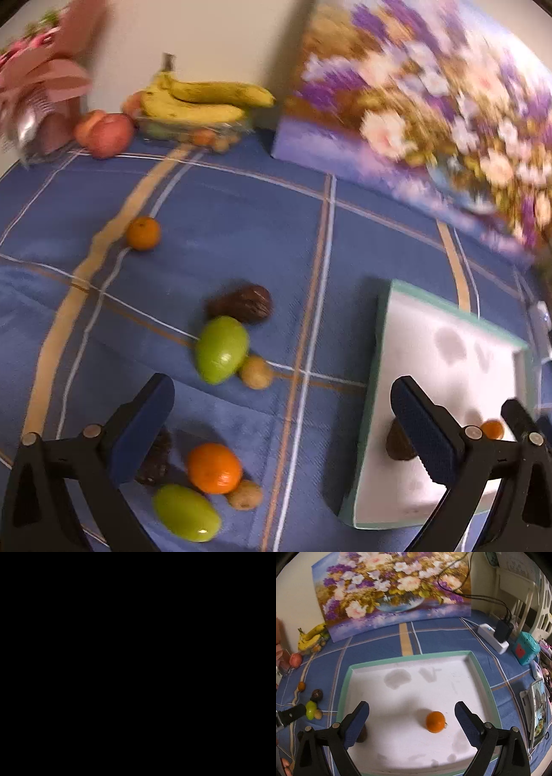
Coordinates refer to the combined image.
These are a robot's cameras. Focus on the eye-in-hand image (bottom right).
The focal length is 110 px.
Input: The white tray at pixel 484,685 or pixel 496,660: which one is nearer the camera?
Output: I'd say the white tray at pixel 484,685.
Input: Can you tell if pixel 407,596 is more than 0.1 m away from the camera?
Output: yes
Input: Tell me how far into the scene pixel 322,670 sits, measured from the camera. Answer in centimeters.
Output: It's roughly 26.9 cm from the lens.
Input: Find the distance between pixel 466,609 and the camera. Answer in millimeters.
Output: The camera is 361 mm from pixel 466,609.
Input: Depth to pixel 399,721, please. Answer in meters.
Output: Around 0.172 m.
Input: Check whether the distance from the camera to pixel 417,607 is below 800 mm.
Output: yes
